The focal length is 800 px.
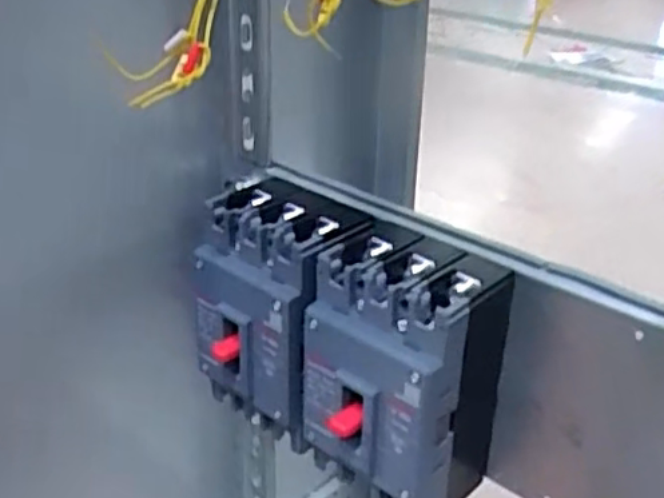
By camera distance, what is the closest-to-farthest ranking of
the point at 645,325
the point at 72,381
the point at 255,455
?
the point at 645,325, the point at 255,455, the point at 72,381

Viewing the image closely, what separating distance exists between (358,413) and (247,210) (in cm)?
12.0

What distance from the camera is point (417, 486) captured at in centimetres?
37.9

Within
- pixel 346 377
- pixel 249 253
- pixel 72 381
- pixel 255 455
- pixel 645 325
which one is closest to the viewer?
pixel 645 325

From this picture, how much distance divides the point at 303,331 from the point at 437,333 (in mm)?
72

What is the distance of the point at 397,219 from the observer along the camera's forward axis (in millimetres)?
417

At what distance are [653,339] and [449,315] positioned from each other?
3.37 inches

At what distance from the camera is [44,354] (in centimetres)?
66.9

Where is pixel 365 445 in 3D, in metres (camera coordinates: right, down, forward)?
(0.016, 0.093, 0.382)

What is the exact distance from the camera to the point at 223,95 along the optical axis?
500 millimetres

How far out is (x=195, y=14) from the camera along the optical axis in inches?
13.64

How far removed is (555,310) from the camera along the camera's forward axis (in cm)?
36.0

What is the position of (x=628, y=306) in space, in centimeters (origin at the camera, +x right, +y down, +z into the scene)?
(12.6, 2.4, 34.5)

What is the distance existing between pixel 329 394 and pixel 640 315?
0.15 m

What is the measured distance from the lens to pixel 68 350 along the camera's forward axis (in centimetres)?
66.3

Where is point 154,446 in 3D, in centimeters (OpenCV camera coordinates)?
(-14.9, 16.6, 67.2)

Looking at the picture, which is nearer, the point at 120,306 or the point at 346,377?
the point at 346,377

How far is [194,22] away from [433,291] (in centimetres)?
16.0

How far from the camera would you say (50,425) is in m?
0.68

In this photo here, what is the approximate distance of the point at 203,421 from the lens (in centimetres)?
64.7

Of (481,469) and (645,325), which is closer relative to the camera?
(645,325)

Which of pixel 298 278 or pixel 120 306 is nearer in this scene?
pixel 298 278

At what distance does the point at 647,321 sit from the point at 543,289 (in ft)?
0.15
